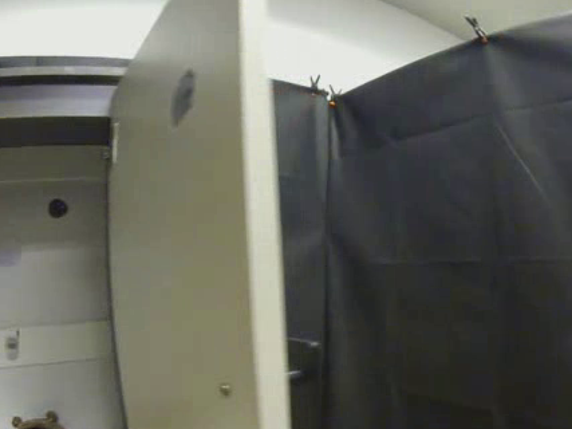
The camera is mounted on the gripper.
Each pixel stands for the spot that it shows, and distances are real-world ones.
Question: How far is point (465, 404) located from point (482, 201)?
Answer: 52.7 cm

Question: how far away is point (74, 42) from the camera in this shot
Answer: 111.3 cm

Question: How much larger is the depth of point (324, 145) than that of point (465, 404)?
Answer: 53.7 cm

